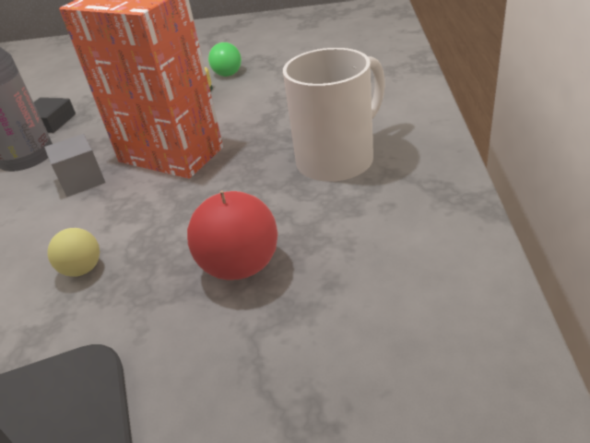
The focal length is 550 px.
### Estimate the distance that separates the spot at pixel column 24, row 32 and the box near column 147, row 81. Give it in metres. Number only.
0.68

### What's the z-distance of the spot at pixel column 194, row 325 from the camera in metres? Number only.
0.40

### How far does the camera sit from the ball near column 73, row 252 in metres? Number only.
0.43

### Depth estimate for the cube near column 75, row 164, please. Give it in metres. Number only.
0.54

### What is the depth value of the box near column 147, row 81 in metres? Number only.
0.49

